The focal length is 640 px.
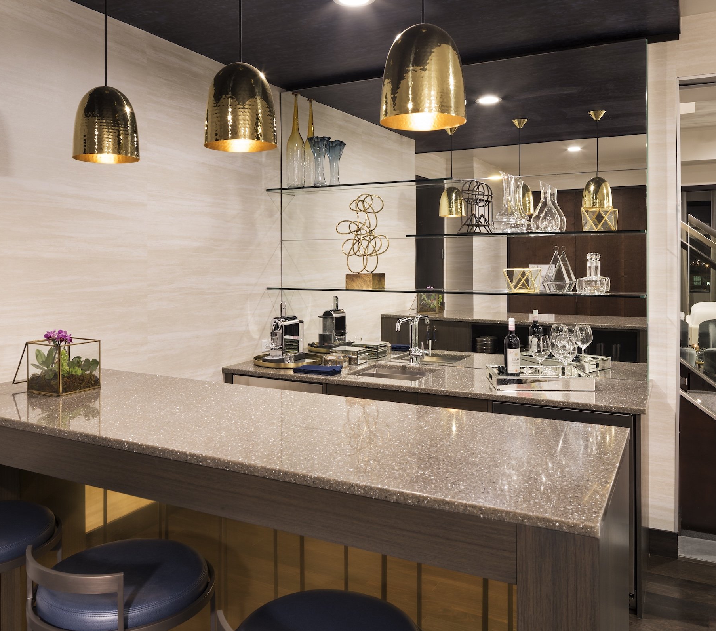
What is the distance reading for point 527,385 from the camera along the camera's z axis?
2722 mm

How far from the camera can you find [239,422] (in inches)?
67.4

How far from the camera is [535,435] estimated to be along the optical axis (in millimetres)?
1617

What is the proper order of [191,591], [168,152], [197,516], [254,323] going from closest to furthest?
[191,591], [197,516], [168,152], [254,323]

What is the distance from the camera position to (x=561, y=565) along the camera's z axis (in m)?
1.06

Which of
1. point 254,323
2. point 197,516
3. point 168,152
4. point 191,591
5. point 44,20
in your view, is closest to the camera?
point 191,591

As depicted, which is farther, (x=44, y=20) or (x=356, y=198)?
(x=356, y=198)

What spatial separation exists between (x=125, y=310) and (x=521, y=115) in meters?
2.08

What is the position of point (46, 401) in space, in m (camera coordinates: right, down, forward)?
(-0.99, 0.28, 2.01)

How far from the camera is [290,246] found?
12.2 feet

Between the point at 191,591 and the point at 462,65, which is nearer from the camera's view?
the point at 191,591

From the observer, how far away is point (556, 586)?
107 cm

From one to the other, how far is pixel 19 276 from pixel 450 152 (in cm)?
211

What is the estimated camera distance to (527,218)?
3087 millimetres

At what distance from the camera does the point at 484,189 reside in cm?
322

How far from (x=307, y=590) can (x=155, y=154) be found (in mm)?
2076

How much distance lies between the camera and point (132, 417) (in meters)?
1.78

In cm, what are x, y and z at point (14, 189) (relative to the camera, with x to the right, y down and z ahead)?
(-122, -45, 228)

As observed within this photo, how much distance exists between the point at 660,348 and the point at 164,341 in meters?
2.31

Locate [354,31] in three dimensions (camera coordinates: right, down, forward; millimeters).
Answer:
(-17, -1206, 2789)

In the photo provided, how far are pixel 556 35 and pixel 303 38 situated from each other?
1101 mm

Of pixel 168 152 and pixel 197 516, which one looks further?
pixel 168 152

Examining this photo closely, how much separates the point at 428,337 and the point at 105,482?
2.18 metres
